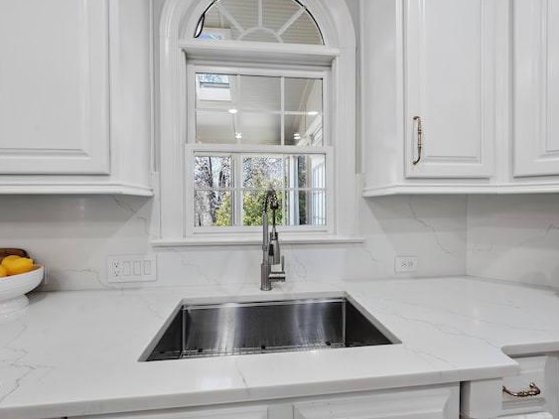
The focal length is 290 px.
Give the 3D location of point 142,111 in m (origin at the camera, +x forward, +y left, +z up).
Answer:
(1.22, 0.59, 0.42)

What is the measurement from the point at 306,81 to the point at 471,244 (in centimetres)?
123

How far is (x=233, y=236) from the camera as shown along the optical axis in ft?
4.77

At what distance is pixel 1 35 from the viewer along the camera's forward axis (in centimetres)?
95

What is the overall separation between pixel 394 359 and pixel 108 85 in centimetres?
125

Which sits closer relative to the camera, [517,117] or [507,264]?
[517,117]

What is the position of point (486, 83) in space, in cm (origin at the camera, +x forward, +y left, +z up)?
(119, -84, 51)

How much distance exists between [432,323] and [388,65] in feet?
3.31

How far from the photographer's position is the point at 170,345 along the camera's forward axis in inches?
40.9

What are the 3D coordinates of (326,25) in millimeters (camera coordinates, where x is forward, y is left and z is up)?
(1473, -237, 939)

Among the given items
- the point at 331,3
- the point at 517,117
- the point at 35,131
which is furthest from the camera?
the point at 331,3

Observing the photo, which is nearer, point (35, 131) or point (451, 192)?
point (35, 131)

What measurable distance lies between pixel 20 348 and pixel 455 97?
5.56ft

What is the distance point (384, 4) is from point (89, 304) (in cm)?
174

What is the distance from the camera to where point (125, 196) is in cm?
130

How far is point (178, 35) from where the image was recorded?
4.46 feet

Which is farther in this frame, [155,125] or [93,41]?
[155,125]

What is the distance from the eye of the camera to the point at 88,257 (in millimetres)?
1288

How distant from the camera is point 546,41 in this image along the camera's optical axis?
43.2 inches

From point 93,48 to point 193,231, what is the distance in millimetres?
821

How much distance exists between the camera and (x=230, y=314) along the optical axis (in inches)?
48.8

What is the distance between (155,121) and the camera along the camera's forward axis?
1.34m

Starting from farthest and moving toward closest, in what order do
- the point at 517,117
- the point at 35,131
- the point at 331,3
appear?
the point at 331,3 > the point at 517,117 > the point at 35,131
